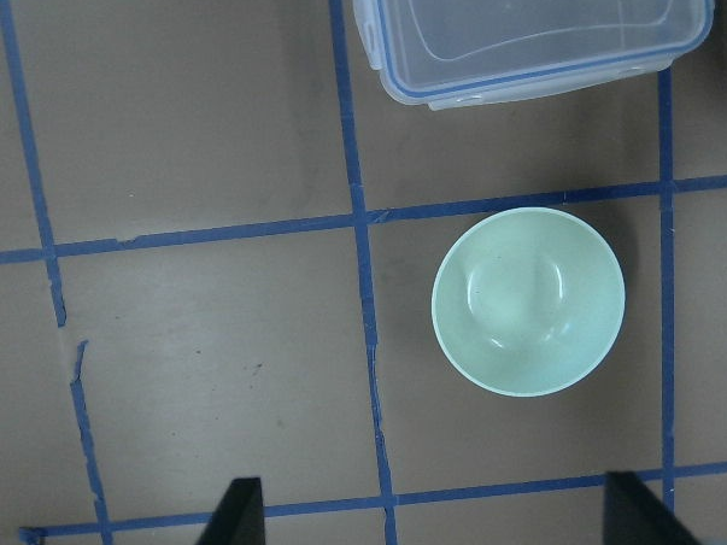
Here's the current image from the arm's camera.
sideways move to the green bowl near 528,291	10 cm right
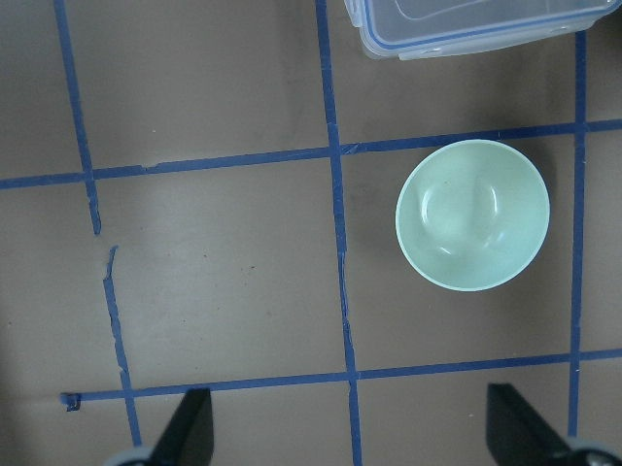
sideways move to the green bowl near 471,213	14 cm right
